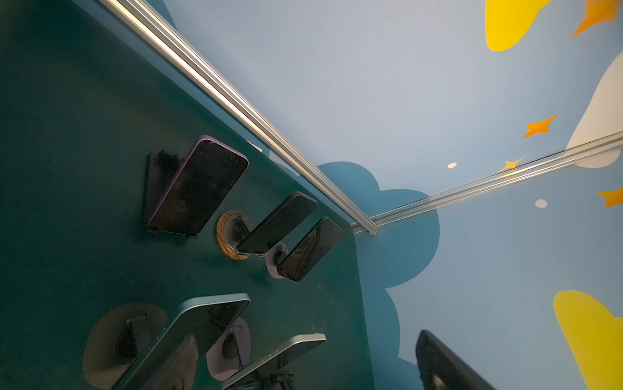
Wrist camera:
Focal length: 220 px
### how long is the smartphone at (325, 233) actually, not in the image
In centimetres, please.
14.6

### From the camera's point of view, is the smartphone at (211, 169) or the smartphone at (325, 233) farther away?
smartphone at (325, 233)

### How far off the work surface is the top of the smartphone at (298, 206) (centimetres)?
16.9

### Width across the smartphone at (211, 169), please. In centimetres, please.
7.0

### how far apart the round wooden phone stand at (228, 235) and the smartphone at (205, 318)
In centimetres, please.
21.8

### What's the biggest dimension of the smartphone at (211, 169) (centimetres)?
14.3

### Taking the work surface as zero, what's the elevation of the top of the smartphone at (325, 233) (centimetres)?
14.5

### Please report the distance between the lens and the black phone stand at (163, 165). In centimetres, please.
33.8

